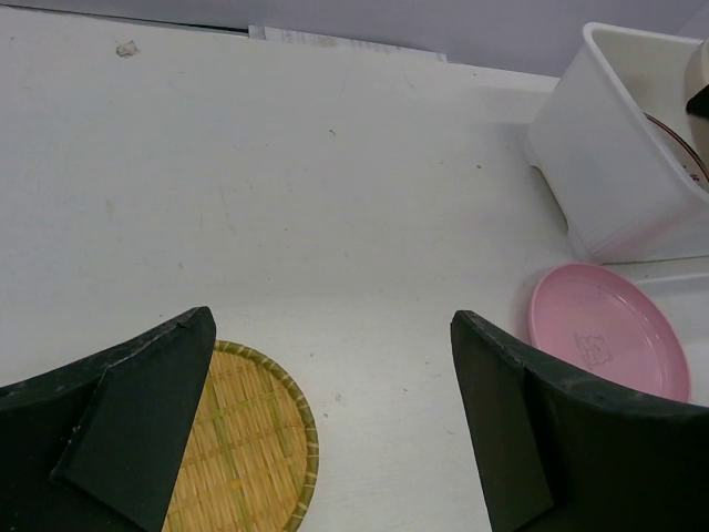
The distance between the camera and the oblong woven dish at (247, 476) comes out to 33.1 centimetres.
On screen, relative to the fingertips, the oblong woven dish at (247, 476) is lower.
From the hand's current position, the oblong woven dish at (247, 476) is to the left.
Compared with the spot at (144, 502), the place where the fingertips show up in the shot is higher.
